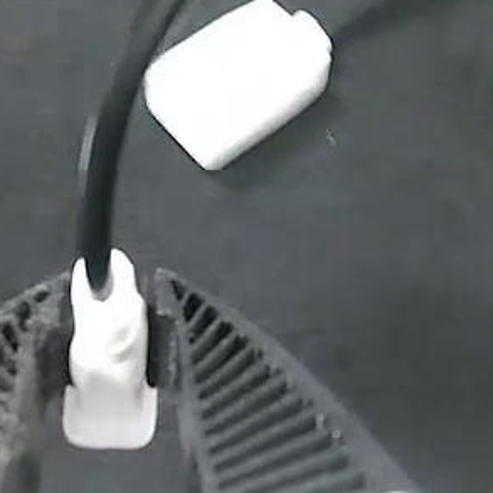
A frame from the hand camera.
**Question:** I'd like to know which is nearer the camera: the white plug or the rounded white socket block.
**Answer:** white plug

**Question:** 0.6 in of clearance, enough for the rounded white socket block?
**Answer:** No

